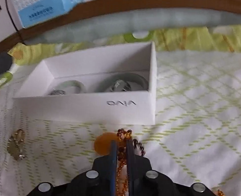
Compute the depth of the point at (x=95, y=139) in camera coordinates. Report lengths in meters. About 0.150 m.
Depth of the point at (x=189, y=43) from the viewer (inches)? Roughly 9.6 in.
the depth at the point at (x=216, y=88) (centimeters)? Looks like 16.3 cm.
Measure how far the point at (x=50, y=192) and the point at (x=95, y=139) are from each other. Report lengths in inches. Close to 3.6 in.
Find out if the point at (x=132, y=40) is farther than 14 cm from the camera Yes.
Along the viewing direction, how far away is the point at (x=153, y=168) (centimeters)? 11.8 cm, roughly.
